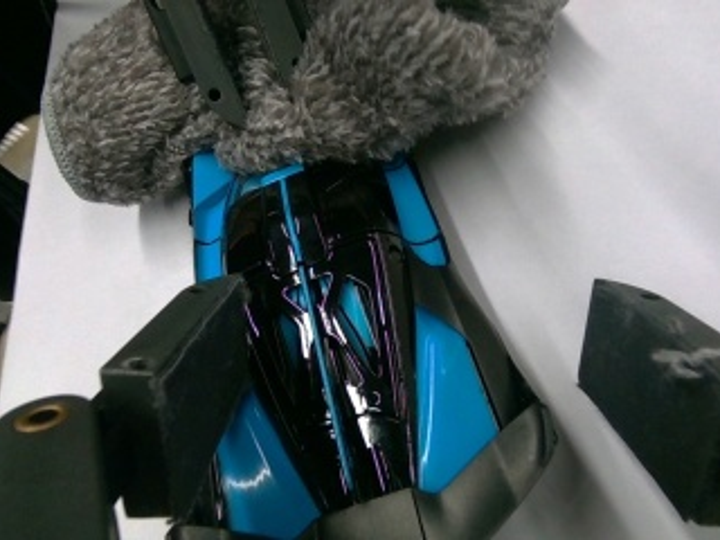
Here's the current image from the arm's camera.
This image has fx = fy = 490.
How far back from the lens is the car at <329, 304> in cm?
9.8
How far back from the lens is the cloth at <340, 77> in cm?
12.1
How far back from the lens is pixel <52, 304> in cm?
17.1
